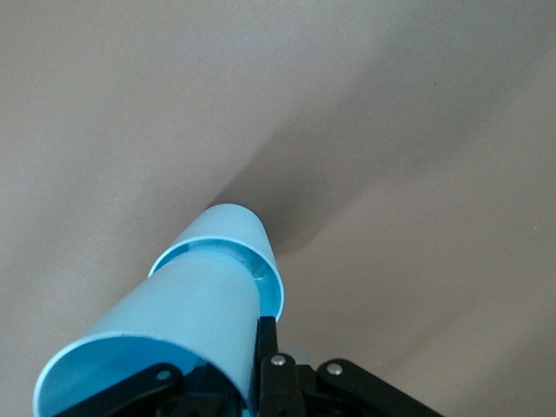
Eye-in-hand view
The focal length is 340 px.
**Question:** Please report the distance between the lens and the light-blue tapered plastic tumbler at pixel [187, 303]. Measure in centimetres. No need to be exact. Answer in JSON.
**Answer:** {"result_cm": 11}

**Question:** What is the distance between the camera and the spot at pixel [433, 56]? Measure in centimetres. No need to be exact. Answer in JSON.
**Answer:** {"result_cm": 23}

**Question:** Estimate depth: the spot at pixel [22, 287]. Measure in centimetres. No need to be exact. Answer in JSON.
**Answer:** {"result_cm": 26}

